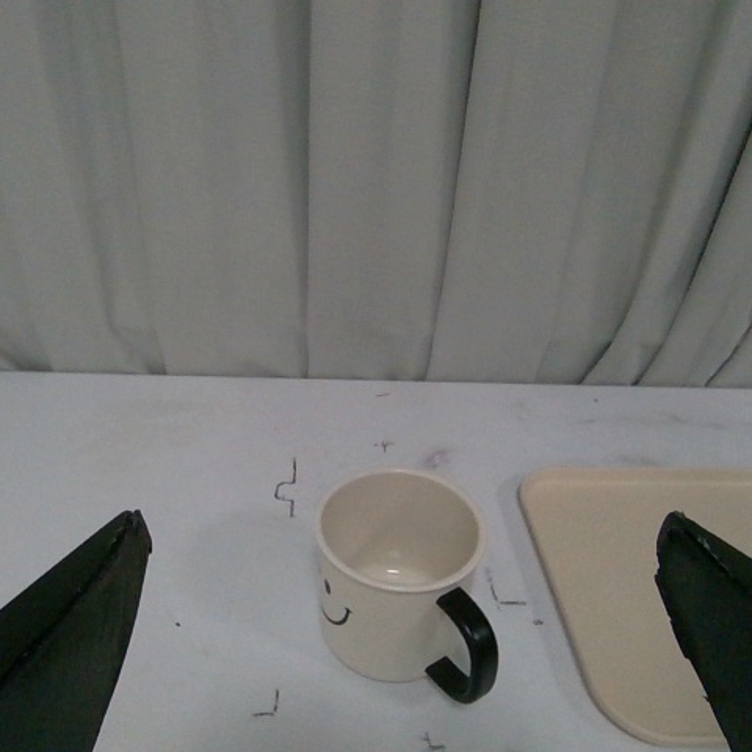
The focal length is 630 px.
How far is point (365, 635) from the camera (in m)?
0.332
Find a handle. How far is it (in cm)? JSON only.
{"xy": [464, 688], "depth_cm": 32.5}
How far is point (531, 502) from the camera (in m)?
0.479
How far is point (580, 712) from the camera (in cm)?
33.5
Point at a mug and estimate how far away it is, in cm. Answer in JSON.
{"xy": [401, 536], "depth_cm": 40.2}
